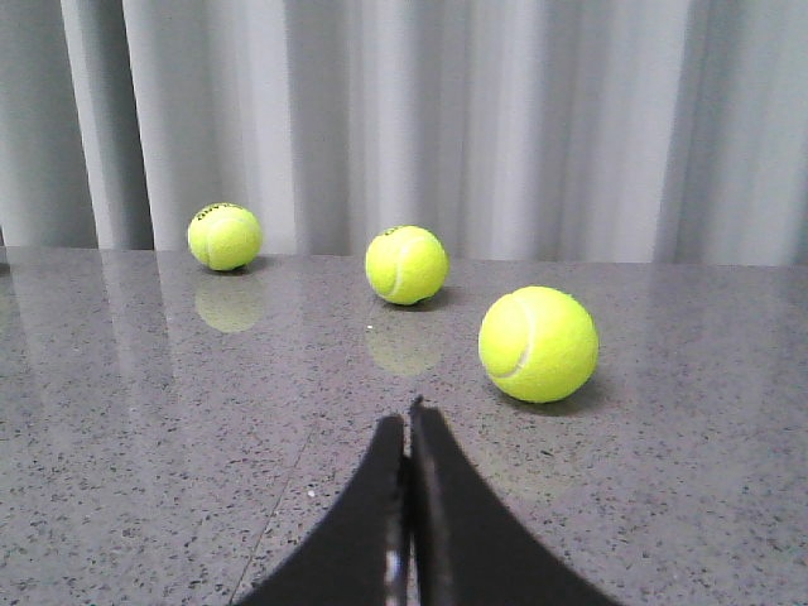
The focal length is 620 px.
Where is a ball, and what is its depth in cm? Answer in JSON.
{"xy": [537, 331], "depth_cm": 33.4}
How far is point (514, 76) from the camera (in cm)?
62.4
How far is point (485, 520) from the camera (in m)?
0.077
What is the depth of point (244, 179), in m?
0.702
